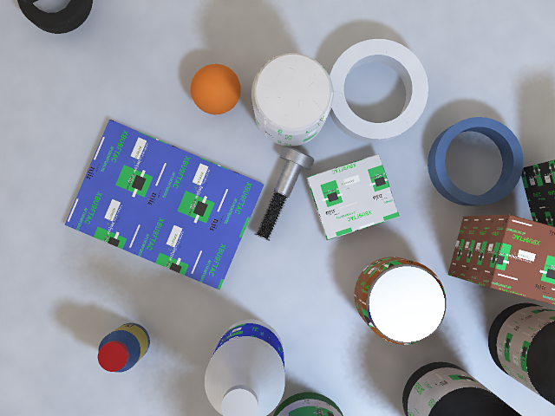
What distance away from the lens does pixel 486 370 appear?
1.009 m

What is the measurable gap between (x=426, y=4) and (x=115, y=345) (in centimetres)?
52.1

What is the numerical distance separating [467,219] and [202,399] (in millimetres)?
366

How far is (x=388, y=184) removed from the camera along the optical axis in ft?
3.230

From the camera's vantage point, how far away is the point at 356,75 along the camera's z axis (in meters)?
1.015

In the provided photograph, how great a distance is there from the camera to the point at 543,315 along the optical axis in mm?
895

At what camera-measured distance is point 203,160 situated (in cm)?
100.3

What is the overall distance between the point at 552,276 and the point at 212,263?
381mm

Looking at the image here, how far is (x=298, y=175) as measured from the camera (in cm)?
99.3

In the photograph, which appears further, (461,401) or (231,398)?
(461,401)

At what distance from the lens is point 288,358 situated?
3.311ft

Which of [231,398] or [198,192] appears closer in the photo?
[231,398]

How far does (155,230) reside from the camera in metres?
1.002

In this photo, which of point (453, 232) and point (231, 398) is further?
point (453, 232)

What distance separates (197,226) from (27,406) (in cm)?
28.6

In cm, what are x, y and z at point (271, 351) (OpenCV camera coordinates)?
(-0.5, 13.5, 82.6)

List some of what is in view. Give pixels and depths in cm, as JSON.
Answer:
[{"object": "bottle", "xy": [123, 347], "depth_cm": 89.3}]

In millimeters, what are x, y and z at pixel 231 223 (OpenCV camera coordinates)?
(-52, 17, 1002)
